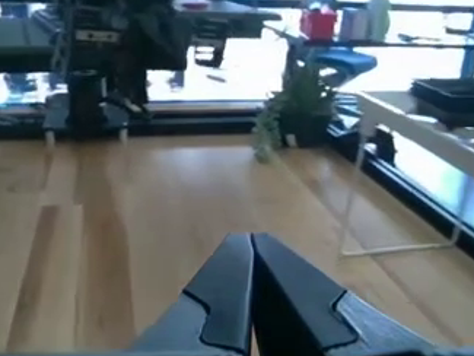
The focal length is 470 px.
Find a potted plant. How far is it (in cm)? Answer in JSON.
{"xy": [293, 118], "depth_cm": 69.6}
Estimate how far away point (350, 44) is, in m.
2.465
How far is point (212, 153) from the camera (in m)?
0.683
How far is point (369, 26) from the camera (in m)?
2.443
